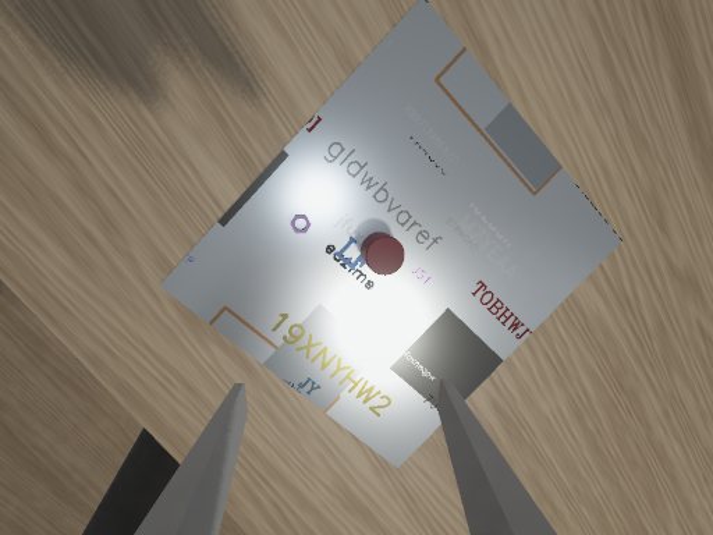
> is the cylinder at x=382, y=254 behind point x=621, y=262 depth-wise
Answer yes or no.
No.
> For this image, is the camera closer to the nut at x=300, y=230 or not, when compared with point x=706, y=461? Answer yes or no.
Yes.
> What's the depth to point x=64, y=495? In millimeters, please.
Approximately 1207 mm.
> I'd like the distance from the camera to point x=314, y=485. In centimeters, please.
Approximately 44.1 cm.
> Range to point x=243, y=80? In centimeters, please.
Approximately 34.5 cm.
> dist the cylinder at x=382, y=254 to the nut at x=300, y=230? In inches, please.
Approximately 3.0 in.
